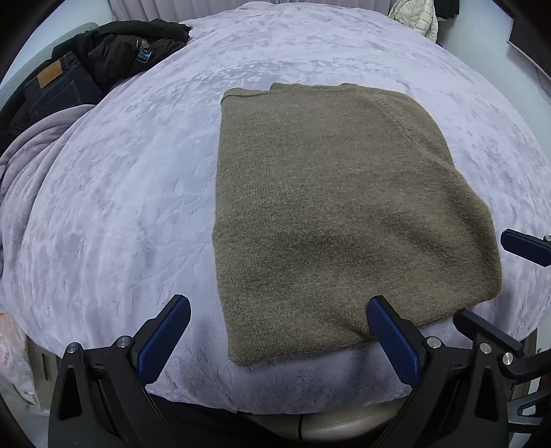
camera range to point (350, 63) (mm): 284
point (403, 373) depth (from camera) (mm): 60
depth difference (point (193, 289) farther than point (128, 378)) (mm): 105
